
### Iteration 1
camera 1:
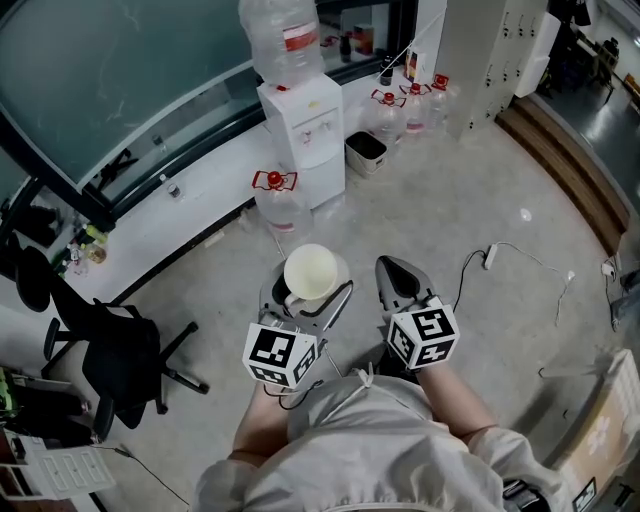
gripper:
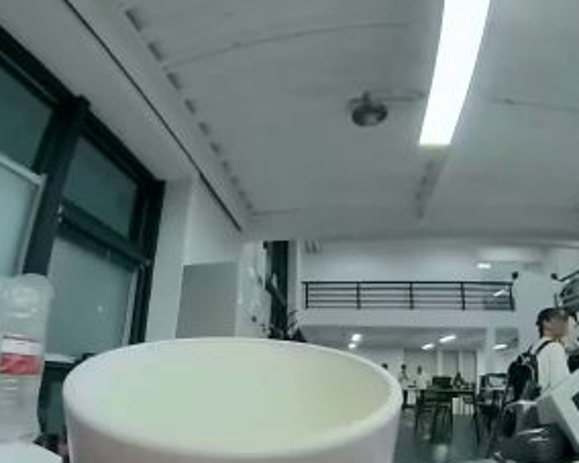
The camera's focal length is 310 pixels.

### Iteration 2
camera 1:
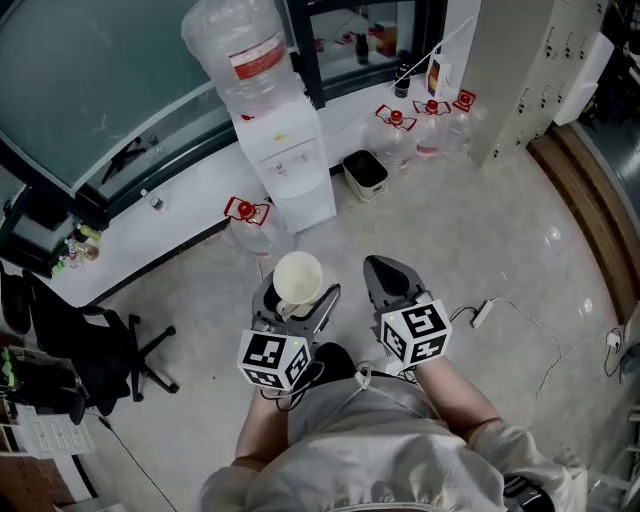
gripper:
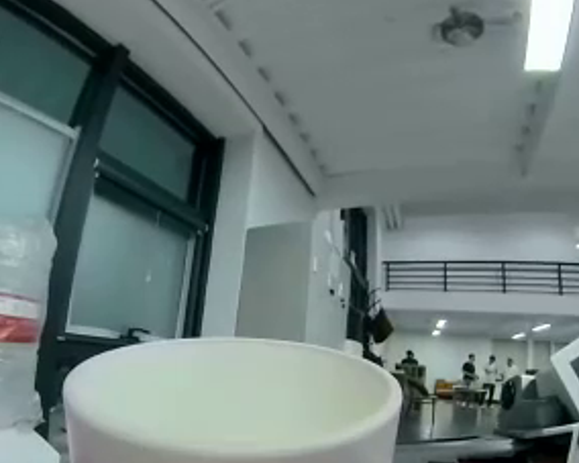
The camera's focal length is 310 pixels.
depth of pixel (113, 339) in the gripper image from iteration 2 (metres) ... 1.15
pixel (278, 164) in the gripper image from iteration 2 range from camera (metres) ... 2.33
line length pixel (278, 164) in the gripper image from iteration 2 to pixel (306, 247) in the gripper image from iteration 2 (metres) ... 0.95
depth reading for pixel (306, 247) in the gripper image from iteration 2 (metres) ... 1.60
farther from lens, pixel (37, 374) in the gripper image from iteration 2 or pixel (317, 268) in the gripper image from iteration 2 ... pixel (317, 268) in the gripper image from iteration 2
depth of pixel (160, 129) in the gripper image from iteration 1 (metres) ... 1.86
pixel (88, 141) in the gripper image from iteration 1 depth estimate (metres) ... 1.71
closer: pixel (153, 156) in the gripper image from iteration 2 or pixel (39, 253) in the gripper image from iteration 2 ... pixel (39, 253) in the gripper image from iteration 2
